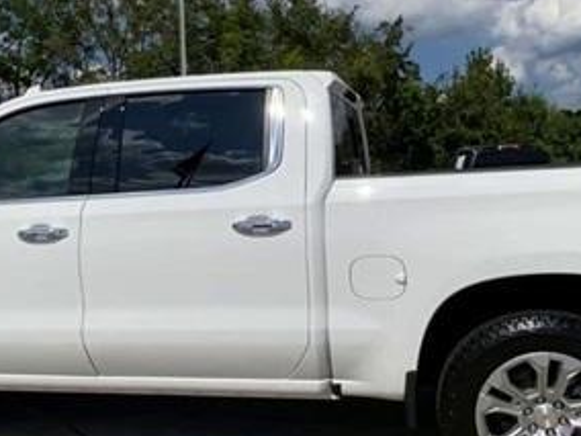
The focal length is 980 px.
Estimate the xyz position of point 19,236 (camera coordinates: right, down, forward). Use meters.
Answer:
(-1.32, 0.09, 4.73)

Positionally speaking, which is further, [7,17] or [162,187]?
[7,17]

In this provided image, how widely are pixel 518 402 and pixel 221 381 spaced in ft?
4.43

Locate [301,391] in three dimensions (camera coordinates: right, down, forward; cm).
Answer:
(5, 79, 444)

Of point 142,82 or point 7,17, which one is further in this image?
point 7,17

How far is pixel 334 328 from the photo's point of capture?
4.35m

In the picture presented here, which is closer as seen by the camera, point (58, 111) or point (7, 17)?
point (58, 111)

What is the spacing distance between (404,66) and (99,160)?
30000 millimetres

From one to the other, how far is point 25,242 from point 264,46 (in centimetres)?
2823

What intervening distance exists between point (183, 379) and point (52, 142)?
136cm

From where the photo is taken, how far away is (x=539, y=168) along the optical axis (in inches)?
163

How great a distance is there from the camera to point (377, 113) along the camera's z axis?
31.0 meters

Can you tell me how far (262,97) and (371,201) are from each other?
789mm

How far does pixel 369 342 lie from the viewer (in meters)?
4.31

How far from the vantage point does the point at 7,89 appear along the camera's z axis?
34125 millimetres

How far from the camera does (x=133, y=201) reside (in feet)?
15.1

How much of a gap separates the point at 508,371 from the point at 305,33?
29077mm

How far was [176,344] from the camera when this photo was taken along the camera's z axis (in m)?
4.53

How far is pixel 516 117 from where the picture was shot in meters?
39.8

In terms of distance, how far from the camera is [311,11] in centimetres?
3291

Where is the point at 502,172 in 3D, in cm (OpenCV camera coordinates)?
(89, -19, 415)
